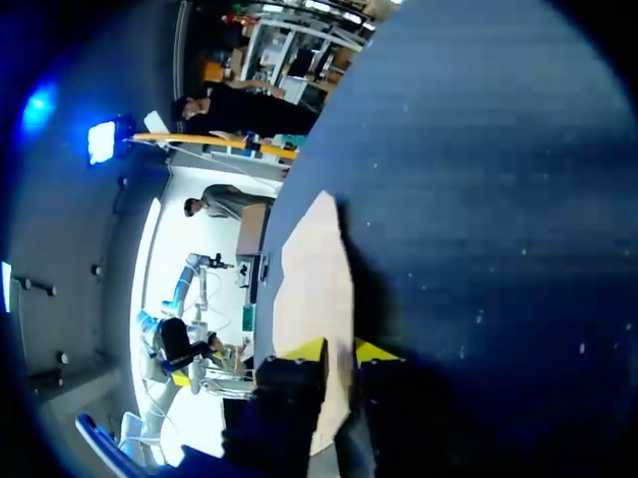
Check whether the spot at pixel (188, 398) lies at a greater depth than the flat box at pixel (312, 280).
yes

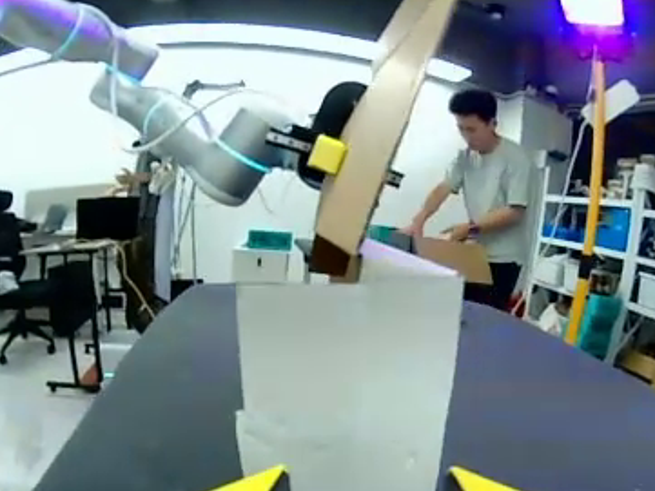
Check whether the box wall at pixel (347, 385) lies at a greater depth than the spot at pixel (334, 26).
no

